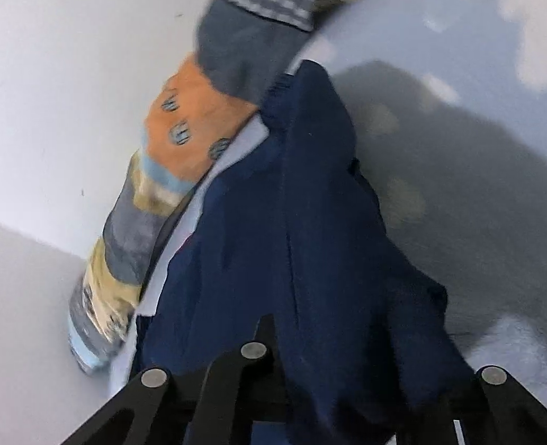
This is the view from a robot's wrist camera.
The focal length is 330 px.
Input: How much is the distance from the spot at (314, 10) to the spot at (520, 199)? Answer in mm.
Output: 317 mm
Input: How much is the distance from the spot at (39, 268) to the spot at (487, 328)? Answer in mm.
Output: 1478 mm
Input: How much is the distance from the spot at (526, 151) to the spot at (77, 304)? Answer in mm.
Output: 1039 mm
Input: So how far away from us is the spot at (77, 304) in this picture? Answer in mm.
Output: 825 mm
